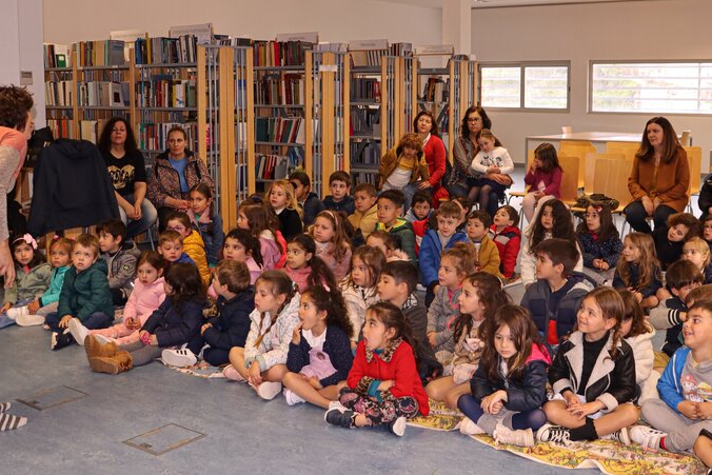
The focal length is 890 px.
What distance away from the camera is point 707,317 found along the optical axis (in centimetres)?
362

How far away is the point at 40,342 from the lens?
18.2ft

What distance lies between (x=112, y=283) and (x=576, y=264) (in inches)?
126

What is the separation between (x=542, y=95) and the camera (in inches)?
688

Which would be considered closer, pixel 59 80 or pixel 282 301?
pixel 282 301

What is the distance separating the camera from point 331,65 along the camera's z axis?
9.55 metres

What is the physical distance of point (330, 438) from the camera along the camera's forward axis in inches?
158

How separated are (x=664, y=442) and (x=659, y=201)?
13.3 feet

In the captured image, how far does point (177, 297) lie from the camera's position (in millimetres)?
5225

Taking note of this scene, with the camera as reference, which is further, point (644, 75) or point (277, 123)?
point (644, 75)

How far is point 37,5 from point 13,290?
2.77 meters

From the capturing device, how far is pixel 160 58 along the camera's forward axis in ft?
28.9

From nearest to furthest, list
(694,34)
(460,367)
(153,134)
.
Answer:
(460,367)
(153,134)
(694,34)

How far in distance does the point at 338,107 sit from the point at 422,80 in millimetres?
1455

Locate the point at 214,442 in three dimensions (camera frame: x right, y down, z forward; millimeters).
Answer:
(-618, 898, 3971)

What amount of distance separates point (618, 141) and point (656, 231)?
14.6 ft

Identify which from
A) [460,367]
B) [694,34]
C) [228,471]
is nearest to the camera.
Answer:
[228,471]

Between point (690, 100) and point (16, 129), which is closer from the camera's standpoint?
point (16, 129)

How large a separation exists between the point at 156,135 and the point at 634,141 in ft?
19.9

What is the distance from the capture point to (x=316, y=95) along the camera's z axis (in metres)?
9.55

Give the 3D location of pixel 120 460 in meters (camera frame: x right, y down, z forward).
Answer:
(-0.98, 0.93, 3.80)

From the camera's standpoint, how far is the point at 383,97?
32.7 feet

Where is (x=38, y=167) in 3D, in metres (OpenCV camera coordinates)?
(-2.26, -0.50, 6.41)
